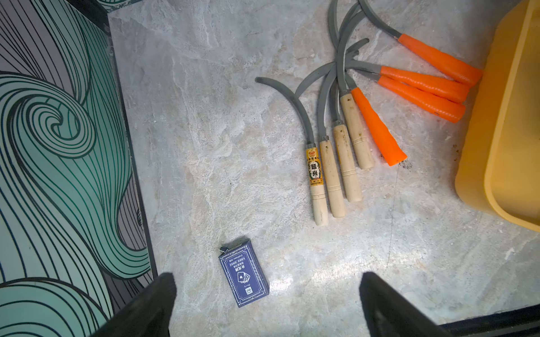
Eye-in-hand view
Q1. Take the blue playing-card box seen at (248, 283) as the reference point: in the frame, is the labelled wooden-handled sickle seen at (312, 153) up or down from it? Answer in JSON.
A1. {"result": "up"}

Q2. What sideways direction in this view does the blue playing-card box seen at (248, 283) need to be moved for it to be in line with the gripper? Answer in JSON.
A2. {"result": "right"}

Q3. In the camera image, which side of the hand is the labelled wooden-handled sickle on: right or left? Answer in JSON.
A3. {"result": "right"}

Q4. Advancing 400 mm: do the gripper fingertips stop short of the blue playing-card box seen at (248, 283)? Answer in JSON.
A4. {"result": false}

